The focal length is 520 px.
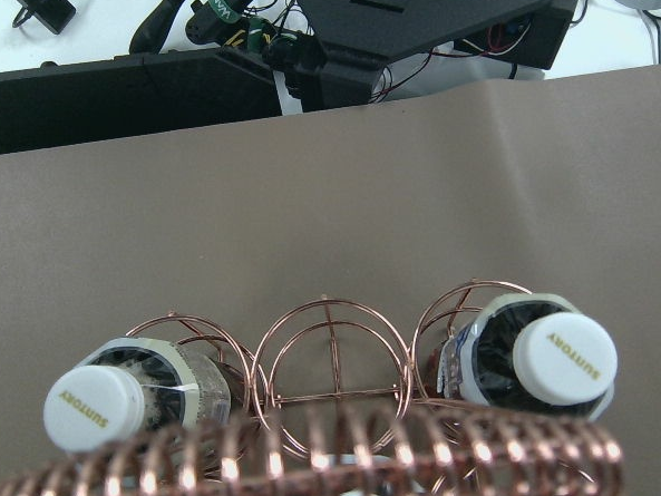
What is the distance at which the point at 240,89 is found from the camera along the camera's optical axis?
481 millimetres

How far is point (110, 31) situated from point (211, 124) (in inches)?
10.43

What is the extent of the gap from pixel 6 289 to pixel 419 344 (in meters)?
0.34

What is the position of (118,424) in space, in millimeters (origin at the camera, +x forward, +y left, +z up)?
(178, 73, -61)

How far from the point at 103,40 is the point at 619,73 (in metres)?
0.59

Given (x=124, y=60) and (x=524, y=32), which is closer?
(x=124, y=60)

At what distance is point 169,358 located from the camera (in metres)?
0.22

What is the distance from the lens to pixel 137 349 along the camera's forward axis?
22.0 centimetres

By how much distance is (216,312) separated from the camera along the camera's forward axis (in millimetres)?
411

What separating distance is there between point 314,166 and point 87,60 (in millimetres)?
392

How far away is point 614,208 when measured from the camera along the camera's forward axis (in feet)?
1.40

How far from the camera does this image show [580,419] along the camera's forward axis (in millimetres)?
189

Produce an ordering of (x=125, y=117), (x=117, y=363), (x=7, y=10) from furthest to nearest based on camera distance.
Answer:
(x=7, y=10) > (x=125, y=117) > (x=117, y=363)

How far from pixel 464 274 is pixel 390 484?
0.28 meters

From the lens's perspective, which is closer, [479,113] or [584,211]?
[584,211]

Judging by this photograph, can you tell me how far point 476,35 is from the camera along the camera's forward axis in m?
0.56

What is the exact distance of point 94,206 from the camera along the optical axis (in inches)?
17.75

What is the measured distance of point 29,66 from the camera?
2.144ft

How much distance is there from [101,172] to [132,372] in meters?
0.31

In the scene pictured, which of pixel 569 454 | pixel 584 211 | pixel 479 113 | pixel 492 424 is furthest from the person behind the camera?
pixel 479 113

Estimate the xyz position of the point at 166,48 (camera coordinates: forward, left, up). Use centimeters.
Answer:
(63.9, 20.3, 24.8)

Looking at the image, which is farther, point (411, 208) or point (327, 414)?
point (411, 208)

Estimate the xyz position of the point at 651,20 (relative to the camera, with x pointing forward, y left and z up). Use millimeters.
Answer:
(622, -385, 273)
